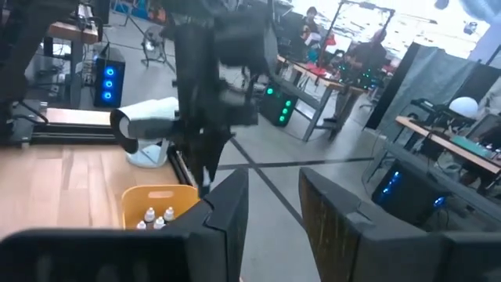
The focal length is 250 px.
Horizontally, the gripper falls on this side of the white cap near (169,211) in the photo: right
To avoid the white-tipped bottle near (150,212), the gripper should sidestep right.
